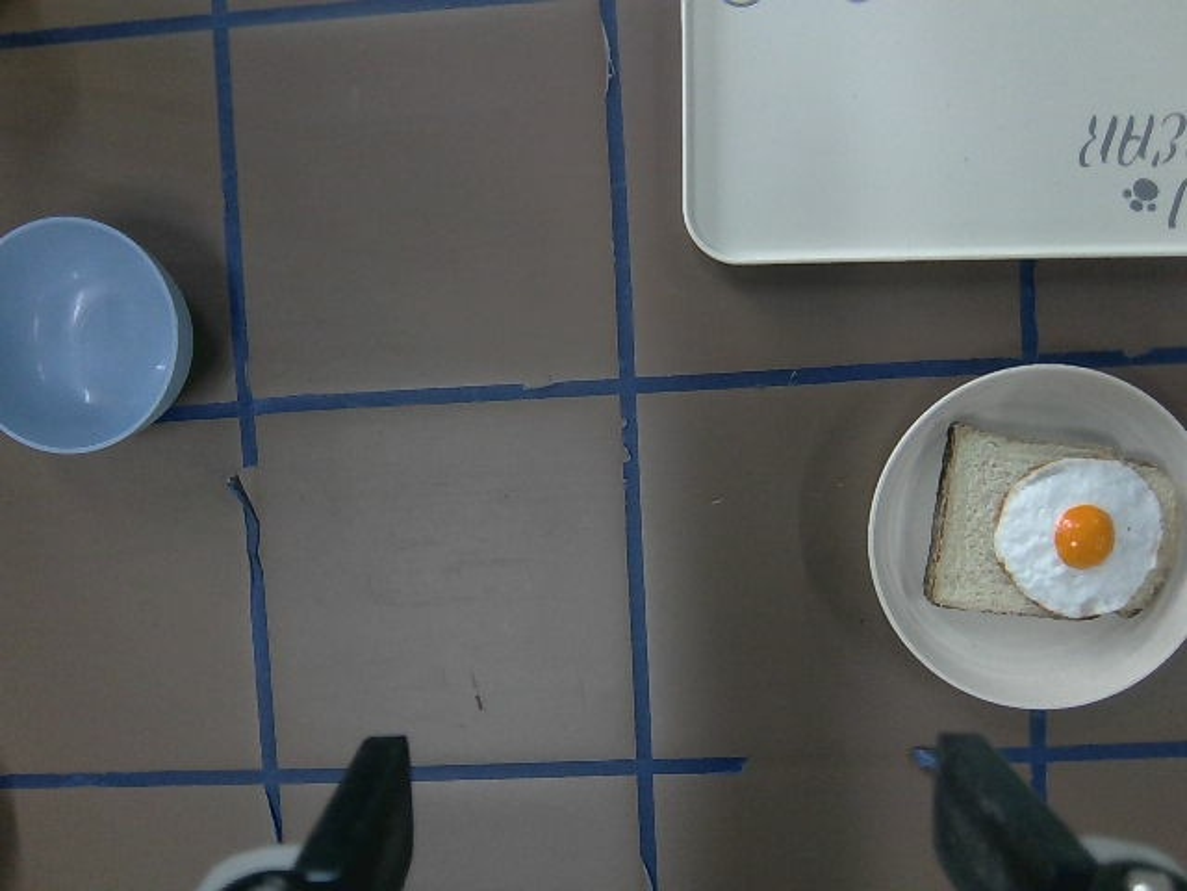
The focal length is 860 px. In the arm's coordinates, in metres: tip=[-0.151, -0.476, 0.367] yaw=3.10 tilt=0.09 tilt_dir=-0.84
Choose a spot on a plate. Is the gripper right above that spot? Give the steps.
Plate: at (1011, 659)
Where the gripper would land: (656, 515)
Error right in the picture ≈ 0.213 m
Error up in the picture ≈ -0.086 m
Picture right, in the arm's axes = (cos(yaw), sin(yaw)) = (cos(3.10), sin(3.10)) = (-0.999, 0.042)
Picture up, in the arm's axes = (-sin(yaw), cos(yaw)) = (-0.042, -0.999)
Move = error right · picture right + error up · picture up = 0.213 · (-0.999, 0.042) + (-0.086) · (-0.042, -0.999) = (-0.209, 0.095) m
Goal = tip + move = (-0.151, -0.476) + (-0.209, 0.095) = (-0.360, -0.381) m
Distance to move = √((-0.209)² + 0.095²) = 0.230 m
Lined up (within 0.02 m)? 0.230 ≥ 0.02, so no
